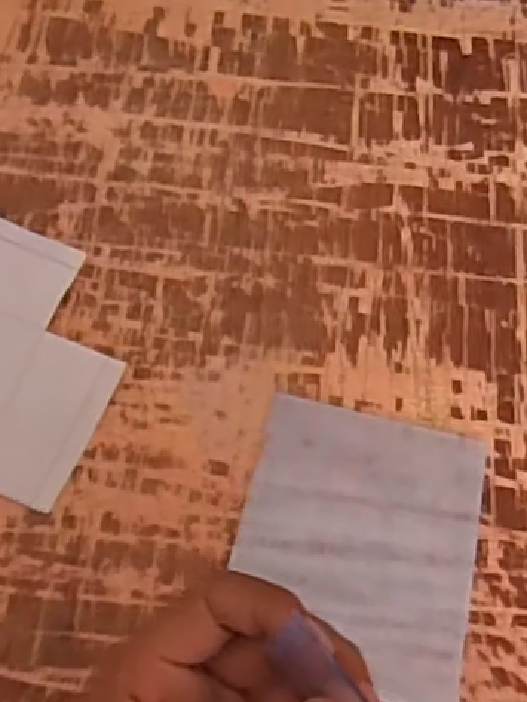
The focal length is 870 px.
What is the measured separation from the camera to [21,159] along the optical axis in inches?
19.12

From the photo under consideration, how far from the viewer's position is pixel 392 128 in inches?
19.99

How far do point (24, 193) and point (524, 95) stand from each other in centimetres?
30.5

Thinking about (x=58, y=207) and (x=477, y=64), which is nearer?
(x=58, y=207)

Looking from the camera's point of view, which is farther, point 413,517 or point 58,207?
point 58,207

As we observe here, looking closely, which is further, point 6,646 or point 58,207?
point 58,207

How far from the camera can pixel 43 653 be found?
37.2 centimetres

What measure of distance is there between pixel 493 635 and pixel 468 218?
0.725 ft

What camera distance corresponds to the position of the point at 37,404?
416mm

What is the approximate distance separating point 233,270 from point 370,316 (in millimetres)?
76

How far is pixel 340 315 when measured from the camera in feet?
1.47

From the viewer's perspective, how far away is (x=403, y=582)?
0.39 meters

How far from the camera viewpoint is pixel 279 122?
0.51 metres

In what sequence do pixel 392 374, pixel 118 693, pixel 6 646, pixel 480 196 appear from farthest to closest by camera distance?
pixel 480 196 → pixel 392 374 → pixel 6 646 → pixel 118 693

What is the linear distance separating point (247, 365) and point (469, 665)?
17.0 centimetres

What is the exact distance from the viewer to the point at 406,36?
543mm

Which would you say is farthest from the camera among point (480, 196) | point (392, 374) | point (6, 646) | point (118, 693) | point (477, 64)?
point (477, 64)

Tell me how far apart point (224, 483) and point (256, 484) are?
0.047 feet

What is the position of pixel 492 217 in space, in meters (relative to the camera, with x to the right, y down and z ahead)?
(0.128, -0.075, 0.479)

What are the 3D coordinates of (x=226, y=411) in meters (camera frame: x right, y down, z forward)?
(-0.018, 0.029, 0.422)

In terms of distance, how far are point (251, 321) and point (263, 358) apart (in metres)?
0.02

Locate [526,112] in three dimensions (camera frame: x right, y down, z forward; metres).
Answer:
(0.160, -0.146, 0.517)

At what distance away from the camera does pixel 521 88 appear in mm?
528
